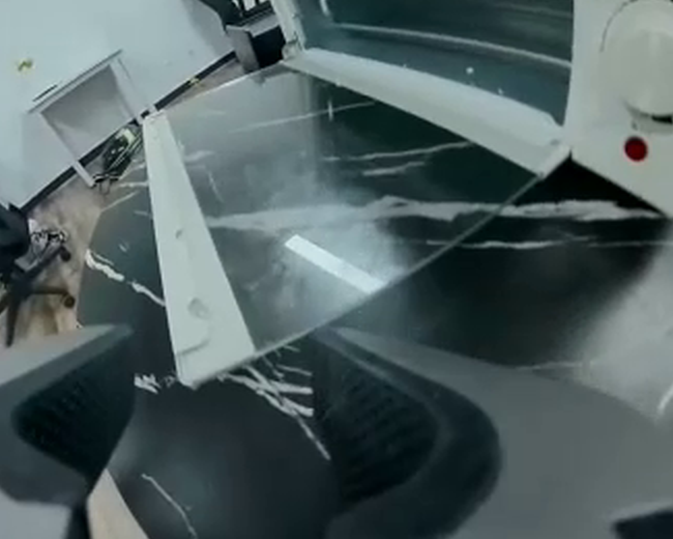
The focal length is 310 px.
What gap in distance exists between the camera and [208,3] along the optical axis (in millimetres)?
1972

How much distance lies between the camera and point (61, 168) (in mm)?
1835

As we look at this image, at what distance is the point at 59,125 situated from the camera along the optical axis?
1.64 meters

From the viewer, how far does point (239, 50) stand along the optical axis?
41.1 centimetres

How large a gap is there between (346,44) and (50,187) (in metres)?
2.85

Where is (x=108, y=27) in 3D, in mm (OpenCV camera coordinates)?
(-1787, -1963, 1565)

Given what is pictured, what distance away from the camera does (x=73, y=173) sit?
1.92 metres

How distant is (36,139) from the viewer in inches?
60.87

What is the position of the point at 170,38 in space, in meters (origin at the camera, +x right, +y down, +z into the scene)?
(-1.434, -2.136, 2.070)

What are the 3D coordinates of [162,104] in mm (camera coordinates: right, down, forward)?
(-1588, -1528, 2329)

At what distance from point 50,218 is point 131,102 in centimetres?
129.9

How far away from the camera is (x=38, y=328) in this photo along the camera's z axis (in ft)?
3.55

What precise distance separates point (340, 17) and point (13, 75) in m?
2.71

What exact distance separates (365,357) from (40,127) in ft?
9.55

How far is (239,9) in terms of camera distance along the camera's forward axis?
7.337ft

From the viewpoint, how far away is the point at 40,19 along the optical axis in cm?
108.9

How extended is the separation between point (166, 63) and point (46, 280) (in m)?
2.29
